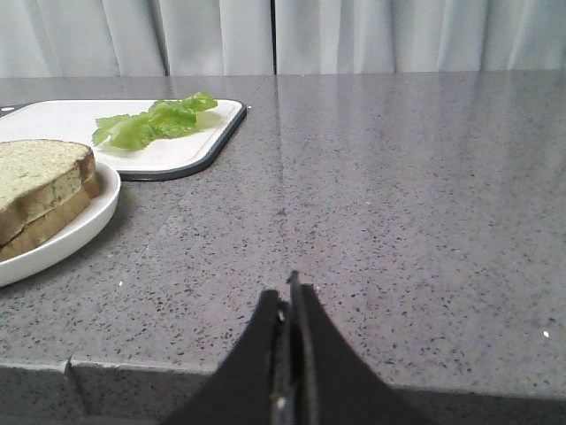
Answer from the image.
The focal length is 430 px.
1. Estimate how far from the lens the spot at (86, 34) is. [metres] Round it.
About 0.76 m.
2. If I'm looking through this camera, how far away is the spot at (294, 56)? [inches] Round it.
Close to 29 in.
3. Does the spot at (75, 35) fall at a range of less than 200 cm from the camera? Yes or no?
Yes.
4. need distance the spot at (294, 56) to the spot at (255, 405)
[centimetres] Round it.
Best guess: 74 cm.
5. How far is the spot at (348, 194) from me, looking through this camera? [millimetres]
The depth is 346 mm.
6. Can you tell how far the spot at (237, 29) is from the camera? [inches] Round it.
Close to 29 in.
